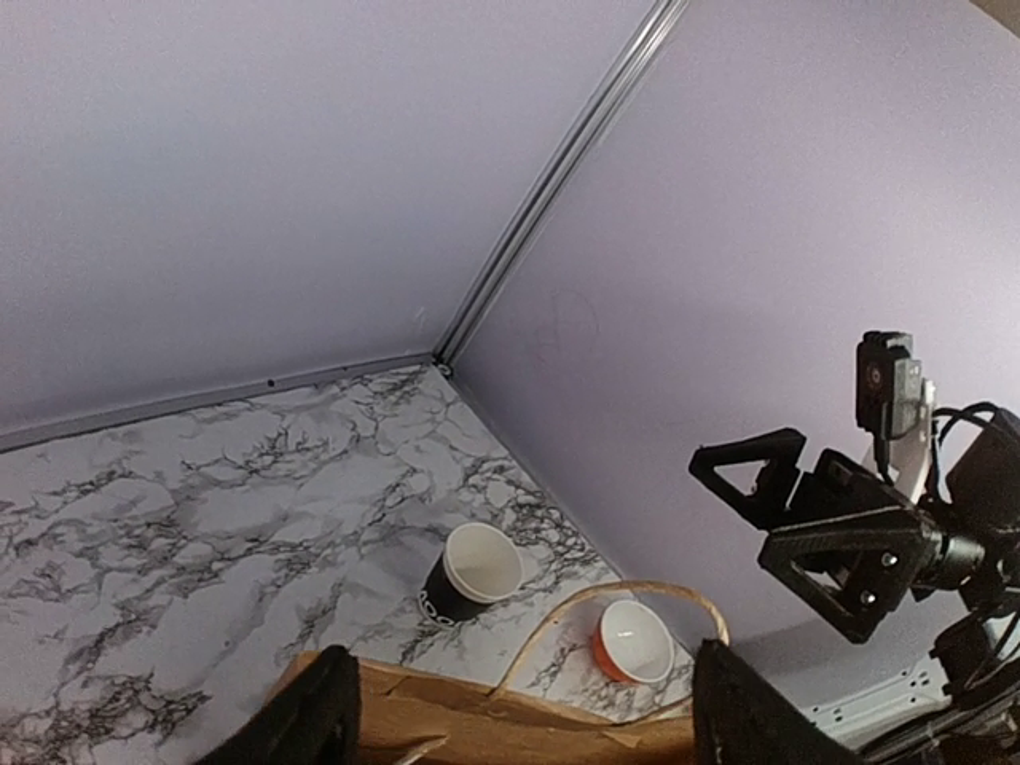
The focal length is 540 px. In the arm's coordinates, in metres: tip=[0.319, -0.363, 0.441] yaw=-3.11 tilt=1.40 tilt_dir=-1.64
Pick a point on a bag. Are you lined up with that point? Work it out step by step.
Bag: at (423, 717)
Going straight down, the gripper lands: below the image
Gap right in the image ≈ 0.048 m
Gap up in the image ≈ 0.054 m
Image right, in the arm's axes = (cos(yaw), sin(yaw)) = (cos(-3.11), sin(-3.11)) = (-1.000, -0.032)
Image up, in the arm's axes = (-sin(yaw), cos(yaw)) = (0.032, -1.000)
Move = gap right × image right + gap up × image up = 0.048 × (-1.000, -0.032) + 0.054 × (0.032, -1.000) = (-0.046, -0.056) m
Target = tip + move = (0.319, -0.363) + (-0.046, -0.056) = (0.273, -0.419) m
Length of the move = √((-0.046)² + (-0.056)²) = 0.072 m
Lined up (within 0.02 m)? 0.072 ≥ 0.02, so no
